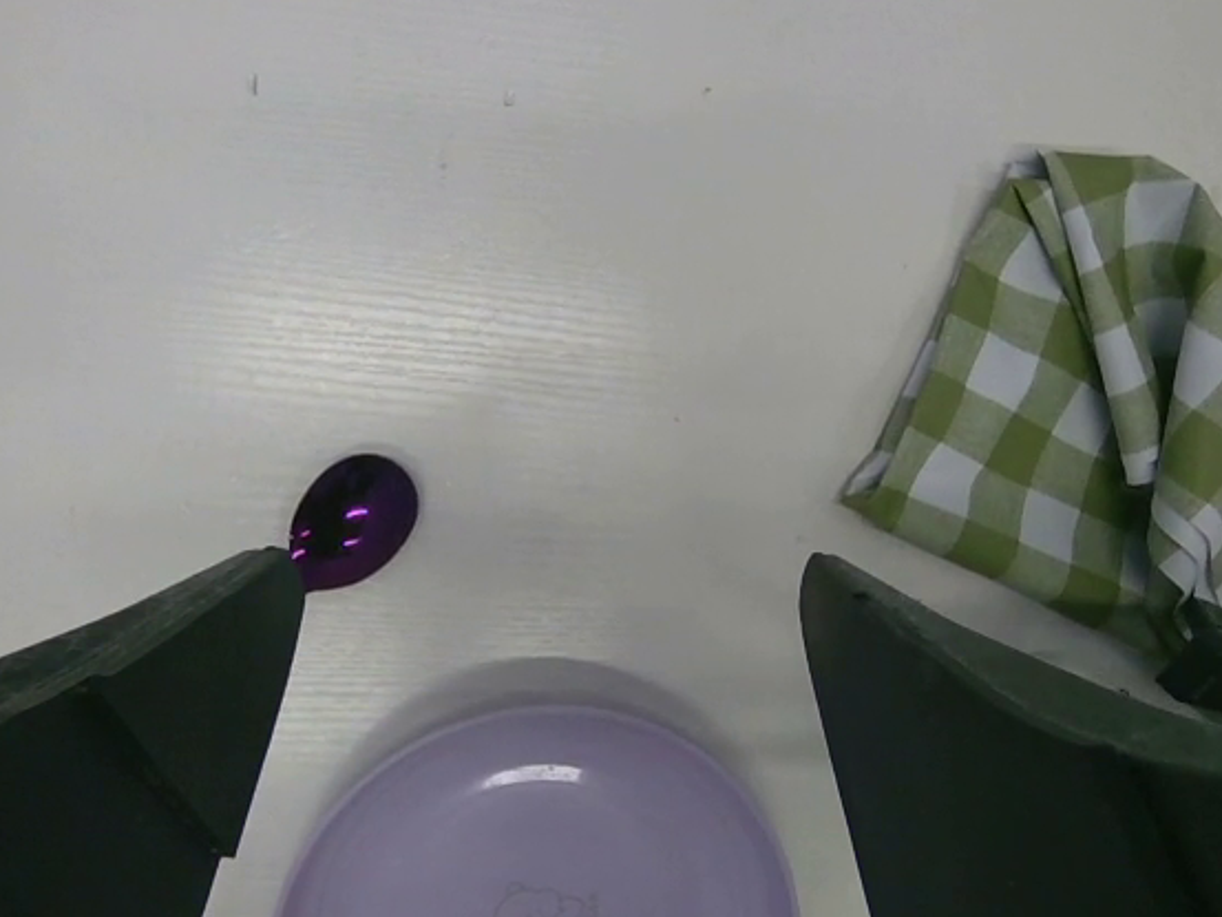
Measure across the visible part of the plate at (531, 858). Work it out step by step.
Real span: about 17.7 cm
Opposite edges: (310, 840), (776, 840)
Span in pixels = 776 - 310 = 466 px
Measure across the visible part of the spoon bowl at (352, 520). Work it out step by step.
Real span: about 3.7 cm
Opposite edges: (312, 486), (387, 561)
Span in pixels = sqrt((387 - 312)^2 + (561 - 486)^2) = 106 px
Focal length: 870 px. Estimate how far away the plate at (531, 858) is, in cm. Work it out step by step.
Depth = focal length * real span / span in pixels = 870 * 17.7 / 466 = 33.0 cm
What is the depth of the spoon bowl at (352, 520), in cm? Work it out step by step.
Depth = focal length * real span / span in pixels = 870 * 3.7 / 106 = 30.4 cm
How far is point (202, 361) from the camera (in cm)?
31.4
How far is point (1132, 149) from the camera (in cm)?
34.7
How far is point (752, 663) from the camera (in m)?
0.345
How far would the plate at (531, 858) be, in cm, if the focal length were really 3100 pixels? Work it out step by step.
Depth = focal length * real span / span in pixels = 3100 * 17.7 / 466 = 117.7 cm
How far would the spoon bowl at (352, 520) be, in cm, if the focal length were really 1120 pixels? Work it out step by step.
Depth = focal length * real span / span in pixels = 1120 * 3.7 / 106 = 39.1 cm
